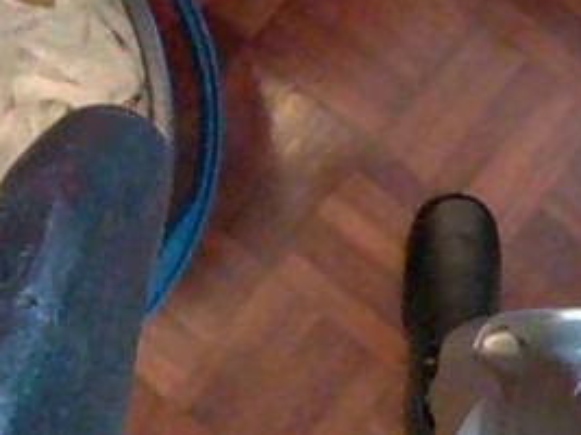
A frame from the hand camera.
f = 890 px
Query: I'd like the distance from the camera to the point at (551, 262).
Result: 67.2 cm
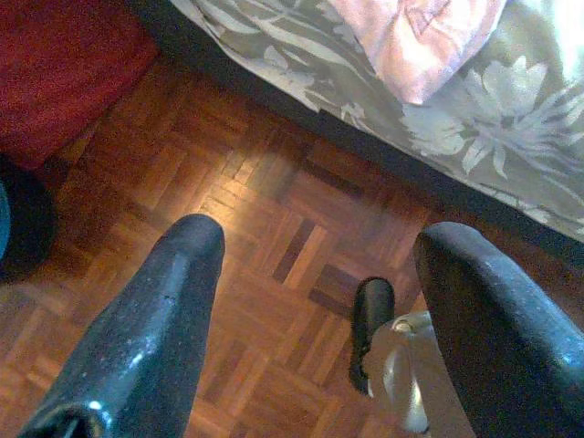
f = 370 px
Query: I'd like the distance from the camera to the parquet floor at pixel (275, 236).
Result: 66.6 cm
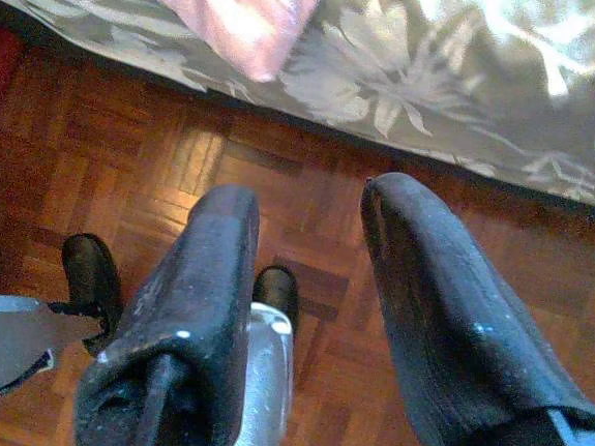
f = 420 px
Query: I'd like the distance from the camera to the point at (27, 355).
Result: 41.0 cm
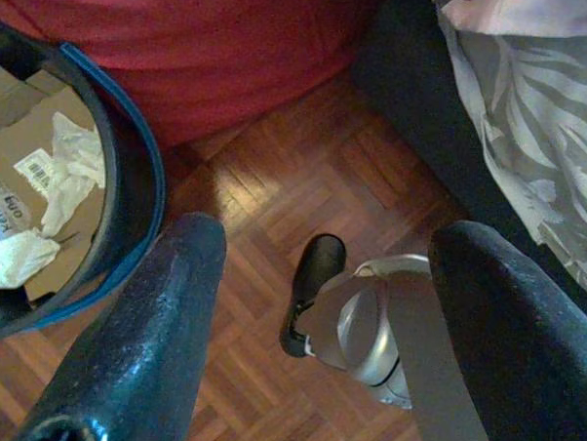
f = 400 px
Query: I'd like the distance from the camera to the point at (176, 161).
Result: 63.8 cm
